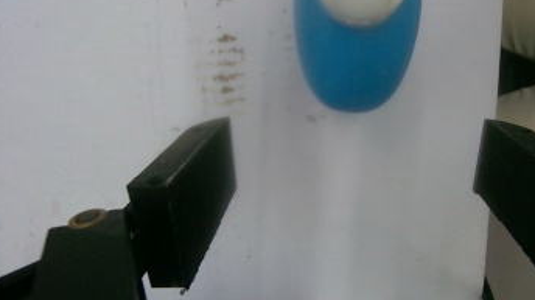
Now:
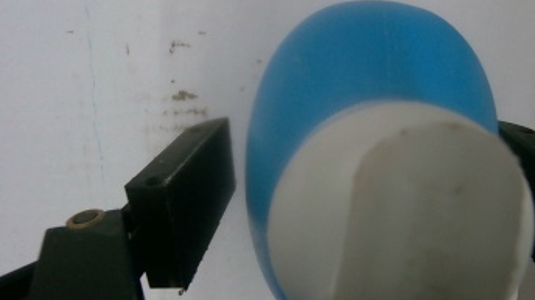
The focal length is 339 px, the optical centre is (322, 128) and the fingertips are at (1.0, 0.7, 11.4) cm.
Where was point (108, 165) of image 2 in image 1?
[167, 93]
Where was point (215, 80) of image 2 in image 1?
[250, 26]
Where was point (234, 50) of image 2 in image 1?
[265, 2]
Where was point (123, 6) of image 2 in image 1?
out of view
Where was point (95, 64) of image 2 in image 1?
[161, 15]
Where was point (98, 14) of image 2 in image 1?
out of view
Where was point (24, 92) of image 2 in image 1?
[106, 37]
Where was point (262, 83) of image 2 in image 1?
[286, 27]
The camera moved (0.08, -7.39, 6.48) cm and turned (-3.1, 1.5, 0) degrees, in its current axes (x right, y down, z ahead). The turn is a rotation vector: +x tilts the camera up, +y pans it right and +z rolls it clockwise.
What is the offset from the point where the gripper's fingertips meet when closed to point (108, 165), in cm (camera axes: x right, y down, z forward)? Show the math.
In image 1: (167, 93)
Lens distortion: small
Corrected for the turn = (167, 93) rotated by (3.1, -1.5, 0) degrees = (155, 74)
Disparity in y = 74 - 165 = -91 px
Pixels from centre = 74 - 128 = -54 px
Depth = (focal length · move down - pixels from centre · move ahead) / disparity = (339 · (-7.39) - (-54) · 6.48) / (-91) = (-2505.21 - (-349.92)) / (-91) = -2155.29 / (-91) = 23.7 cm
Right of the camera = (x - centre x) · depth / focal length = (108 - 322) · 23.7 / 339 = -15.0 cm
Down from the camera = (y - centre y) · depth / focal length = (165 - 128) · 23.7 / 339 = 2.6 cm
Offset = (right, down, depth) - fingertips = (-15.0, 2.6, 23.7) - (1.0, 0.7, 11.4) = (-16.0, 1.9, 12.3) cm
If I closed now, would that point be between the fingertips? no
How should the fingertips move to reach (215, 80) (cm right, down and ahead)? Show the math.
In image 1: (250, 26)
Lens distortion: small
Corrected for the turn = (250, 26) rotated by (3.1, -1.5, 0) degrees = (239, 5)
Disparity in y = 5 - 80 = -75 px
Pixels from centre = 5 - 128 = -123 px
Depth = (focal length · move down - pixels from centre · move ahead) / disparity = (339 · (-7.39) - (-123) · 6.48) / (-75) = (-2505.21 - (-797.04)) / (-75) = -1708.17 / (-75) = 22.8 cm
Right of the camera = (x - centre x) · depth / focal length = (215 - 322) · 22.8 / 339 = -7.2 cm
Down from the camera = (y - centre y) · depth / focal length = (80 - 128) · 22.8 / 339 = -3.2 cm
Offset = (right, down, depth) - fingertips = (-7.2, -3.2, 22.8) - (1.0, 0.7, 11.4) = (-8.2, -3.9, 11.4) cm
If I closed now, would that point be between the fingertips? no
